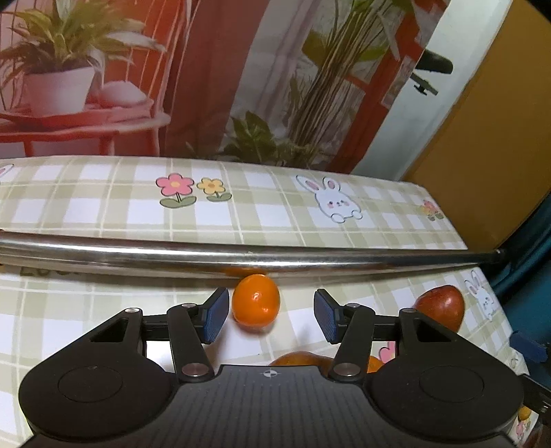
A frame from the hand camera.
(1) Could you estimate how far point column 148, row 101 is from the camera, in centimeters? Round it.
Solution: I'd estimate 37 centimeters.
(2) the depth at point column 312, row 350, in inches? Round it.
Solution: Roughly 7 inches.
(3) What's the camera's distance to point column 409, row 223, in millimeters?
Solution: 373 millimeters or so.
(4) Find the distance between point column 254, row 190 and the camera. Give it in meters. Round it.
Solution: Somewhere near 0.30 meters.
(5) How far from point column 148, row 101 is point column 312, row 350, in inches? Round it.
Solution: It's about 17 inches.
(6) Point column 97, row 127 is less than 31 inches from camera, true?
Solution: Yep
